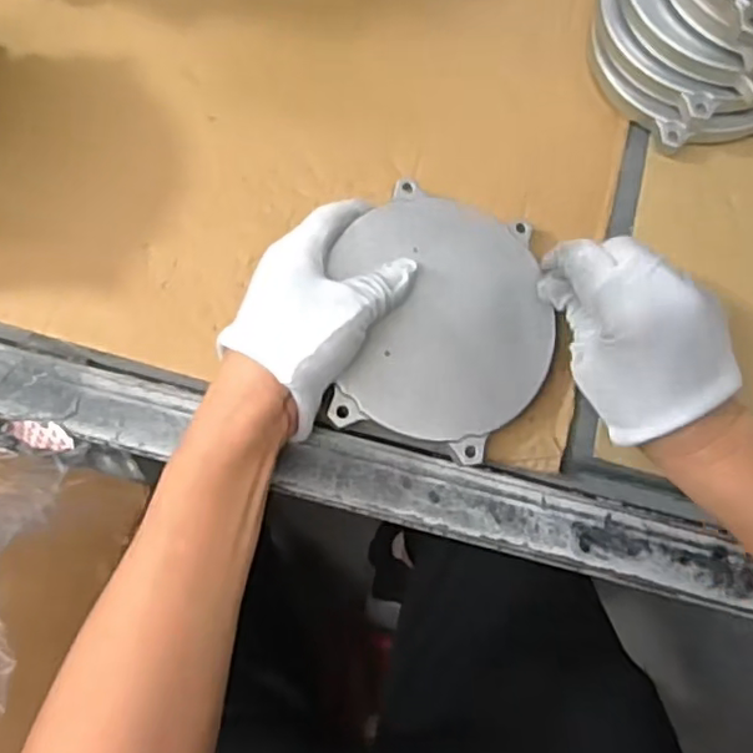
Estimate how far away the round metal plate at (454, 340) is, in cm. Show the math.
Edges: (458, 203), (460, 463)
True span ≈ 13.8 cm
Span in pixels = √((460 − 458)² + (463 − 203)²) = 260 px
Focal length ≈ 710 px
Distance = focal length × true span ÷ span in pixels = 710 × 13.8 ÷ 260 = 37.7 cm
